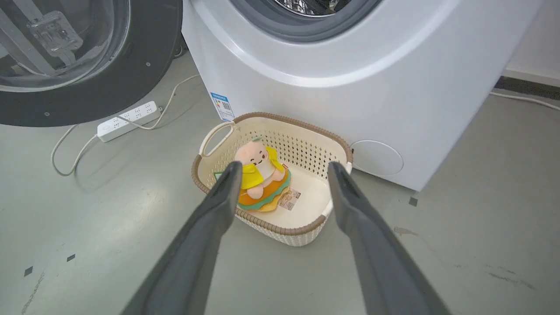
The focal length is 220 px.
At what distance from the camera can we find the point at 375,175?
502mm

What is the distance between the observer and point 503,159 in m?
0.51

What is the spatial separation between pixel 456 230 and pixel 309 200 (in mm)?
310

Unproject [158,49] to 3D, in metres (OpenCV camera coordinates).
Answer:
(-0.238, -0.210, 0.423)

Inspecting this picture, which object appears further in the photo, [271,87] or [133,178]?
[133,178]

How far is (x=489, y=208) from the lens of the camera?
0.45m

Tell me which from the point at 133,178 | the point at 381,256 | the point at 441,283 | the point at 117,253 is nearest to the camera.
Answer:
the point at 381,256

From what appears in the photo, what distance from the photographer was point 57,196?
660 mm

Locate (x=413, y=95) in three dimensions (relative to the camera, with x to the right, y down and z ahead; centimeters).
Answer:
(20.5, -8.9, 32.0)

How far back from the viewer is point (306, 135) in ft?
1.59

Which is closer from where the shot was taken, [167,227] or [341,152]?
[341,152]

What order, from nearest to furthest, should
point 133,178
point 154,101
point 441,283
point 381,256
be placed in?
1. point 381,256
2. point 441,283
3. point 133,178
4. point 154,101

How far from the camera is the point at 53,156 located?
2.602 feet

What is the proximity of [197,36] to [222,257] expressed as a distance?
0.50 meters

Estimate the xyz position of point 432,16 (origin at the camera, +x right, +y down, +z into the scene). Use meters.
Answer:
(0.188, -0.167, 0.252)

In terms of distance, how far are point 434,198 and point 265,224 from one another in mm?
403

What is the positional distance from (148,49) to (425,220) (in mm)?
670

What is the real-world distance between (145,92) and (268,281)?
1.561 feet

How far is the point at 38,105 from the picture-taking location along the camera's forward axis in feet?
1.20

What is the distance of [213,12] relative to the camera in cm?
43.6

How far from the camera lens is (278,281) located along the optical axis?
0.42m

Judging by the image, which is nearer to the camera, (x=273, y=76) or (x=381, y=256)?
(x=381, y=256)

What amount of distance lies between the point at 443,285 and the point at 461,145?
37.0 cm
